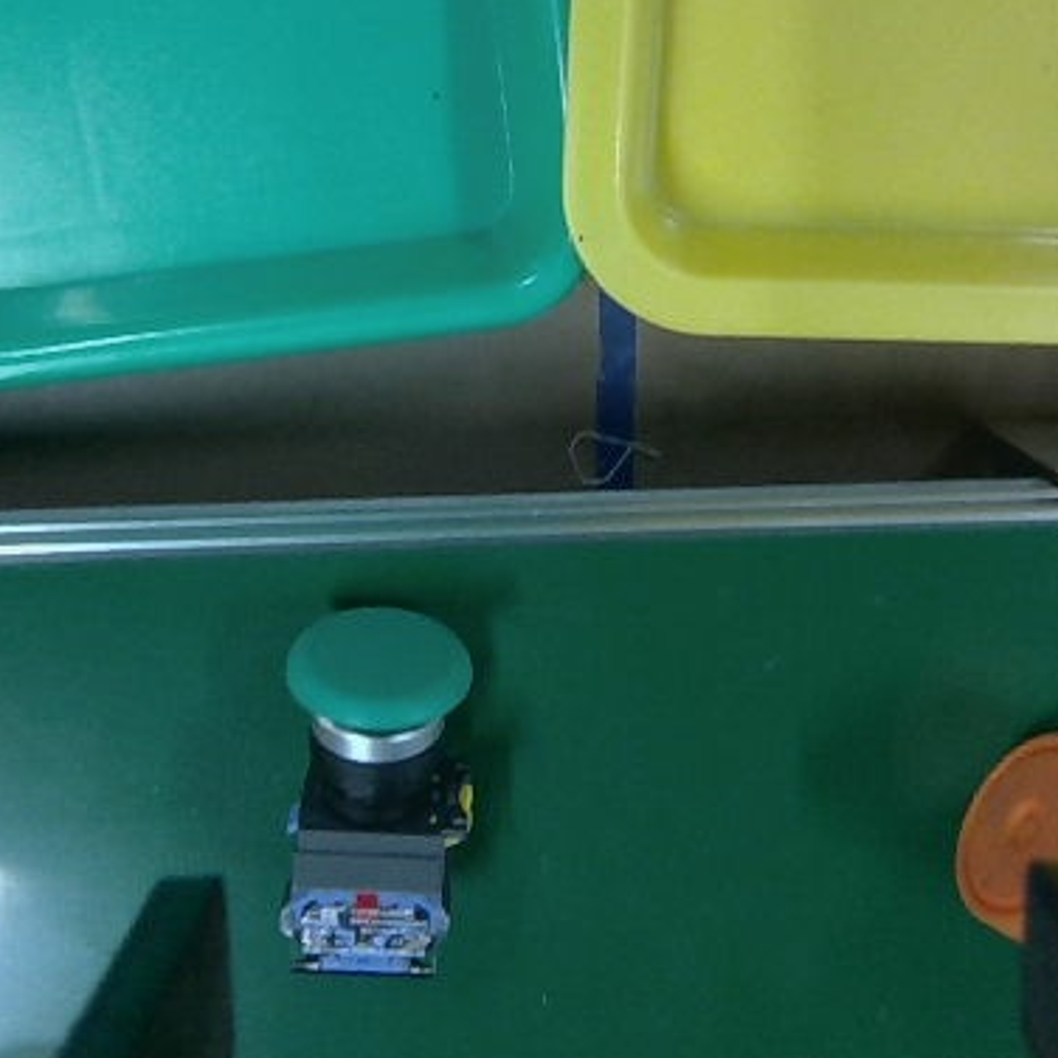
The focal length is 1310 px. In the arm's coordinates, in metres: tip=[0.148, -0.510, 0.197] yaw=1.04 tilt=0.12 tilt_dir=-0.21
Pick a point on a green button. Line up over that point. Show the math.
Green button: at (381, 671)
Going straight down, the gripper lands at: (552, 556)
Offset right in the picture ≈ -0.039 m
Offset up in the picture ≈ -0.019 m
Picture right, in the arm's axes = (cos(yaw), sin(yaw)) = (cos(1.04), sin(1.04)) = (0.506, 0.862)
Picture up, in the arm's axes = (-sin(yaw), cos(yaw)) = (-0.862, 0.506)
Move = offset right * picture right + offset up * picture up = -0.039 * (0.506, 0.862) + (-0.019) * (-0.862, 0.506) = (-0.003, -0.043) m
Goal = tip + move = (0.148, -0.510) + (-0.003, -0.043) = (0.145, -0.553) m
Distance to move = sqrt((-0.003)^2 + (-0.043)^2) = 0.043 m
Already lined up (within 0.02 m)? 0.043 >= 0.02, so no
